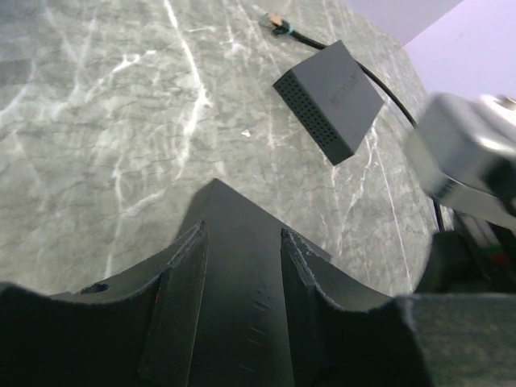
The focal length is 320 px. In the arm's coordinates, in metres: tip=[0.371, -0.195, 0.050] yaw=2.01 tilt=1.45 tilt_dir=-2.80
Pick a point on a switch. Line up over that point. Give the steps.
Switch: at (230, 210)
Where the gripper would land: (218, 246)
Offset right in the image ≈ 0.007 m
Offset up in the image ≈ 0.024 m
Image right, in the arm's axes = (cos(yaw), sin(yaw)) = (cos(2.01), sin(2.01)) = (-0.425, 0.905)
Image up, in the arm's axes = (-sin(yaw), cos(yaw)) = (-0.905, -0.425)
Move = offset right × image right + offset up × image up = 0.007 × (-0.425, 0.905) + 0.024 × (-0.905, -0.425) = (-0.025, -0.004) m
Target = tip + move = (0.371, -0.195) + (-0.025, -0.004) = (0.346, -0.199) m
Length of the move = √((-0.025)² + (-0.004)²) = 0.025 m
Lined up to begin with (within 0.02 m)? 0.025 ≥ 0.02, so no
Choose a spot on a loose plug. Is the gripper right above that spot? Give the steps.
Loose plug: at (277, 23)
Where the gripper would land: (218, 246)
Offset right in the image ≈ 0.062 m
Offset up in the image ≈ 0.286 m
Image right, in the arm's axes = (cos(yaw), sin(yaw)) = (cos(2.01), sin(2.01)) = (-0.425, 0.905)
Image up, in the arm's axes = (-sin(yaw), cos(yaw)) = (-0.905, -0.425)
Move = offset right × image right + offset up × image up = 0.062 × (-0.425, 0.905) + 0.286 × (-0.905, -0.425) = (-0.285, -0.065) m
Target = tip + move = (0.371, -0.195) + (-0.285, -0.065) = (0.086, -0.260) m
Length of the move = √((-0.285)² + (-0.065)²) = 0.292 m
Lined up (within 0.02 m)? 0.292 ≥ 0.02, so no
